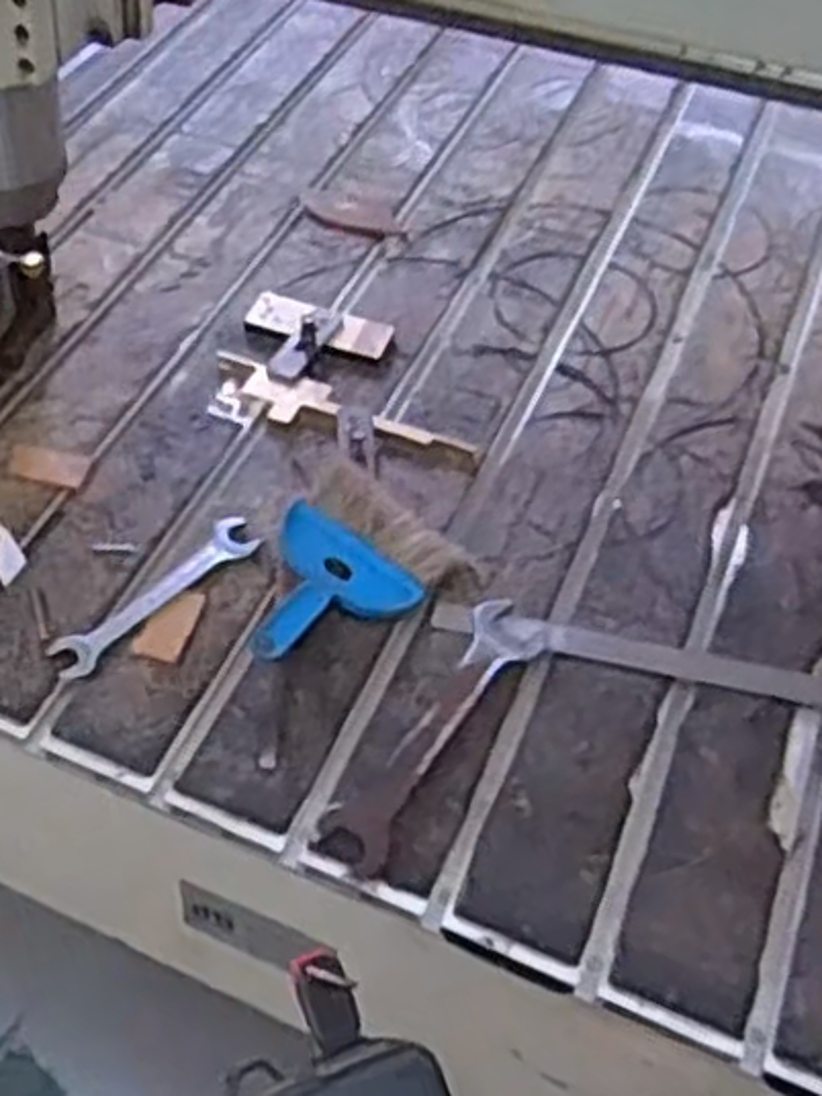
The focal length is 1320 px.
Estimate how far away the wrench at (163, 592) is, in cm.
100.8
